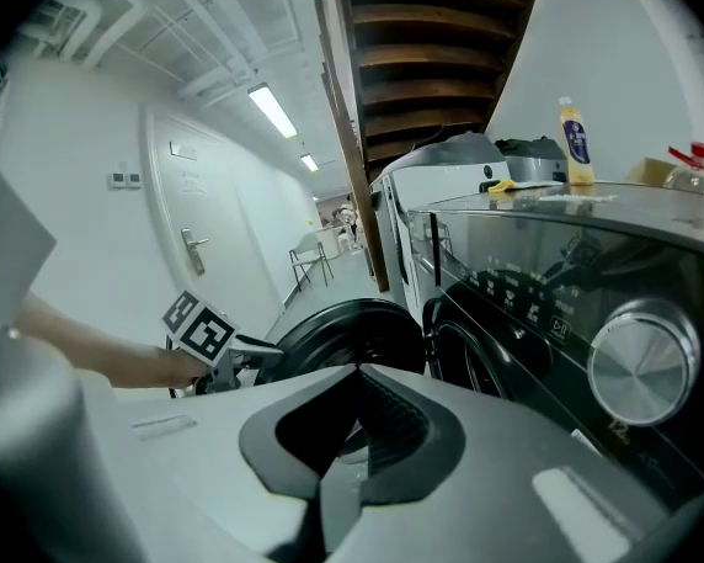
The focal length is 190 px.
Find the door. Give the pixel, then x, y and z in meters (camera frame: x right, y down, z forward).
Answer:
(340, 329), at (-0.023, 0.092, 0.352)

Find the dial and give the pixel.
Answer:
[641,359]

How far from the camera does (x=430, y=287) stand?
371mm

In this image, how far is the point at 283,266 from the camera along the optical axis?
2.53 metres

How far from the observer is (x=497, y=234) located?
137 mm

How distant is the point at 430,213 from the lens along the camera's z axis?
26.6cm

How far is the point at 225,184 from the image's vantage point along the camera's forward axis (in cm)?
159.1

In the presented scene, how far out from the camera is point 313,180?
12.810ft

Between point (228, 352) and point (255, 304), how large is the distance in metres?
1.75

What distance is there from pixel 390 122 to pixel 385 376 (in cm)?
164.8

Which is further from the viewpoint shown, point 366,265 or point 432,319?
point 366,265

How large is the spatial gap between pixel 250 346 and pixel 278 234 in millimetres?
2615

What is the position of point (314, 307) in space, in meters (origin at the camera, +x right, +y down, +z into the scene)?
(-0.431, 0.296, 2.107)

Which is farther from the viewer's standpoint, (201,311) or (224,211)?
(224,211)

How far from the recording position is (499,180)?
533mm

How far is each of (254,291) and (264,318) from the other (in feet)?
0.98

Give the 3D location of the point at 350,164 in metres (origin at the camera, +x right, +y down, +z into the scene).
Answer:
(-0.025, -1.039, 1.490)

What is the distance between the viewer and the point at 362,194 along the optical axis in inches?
61.90
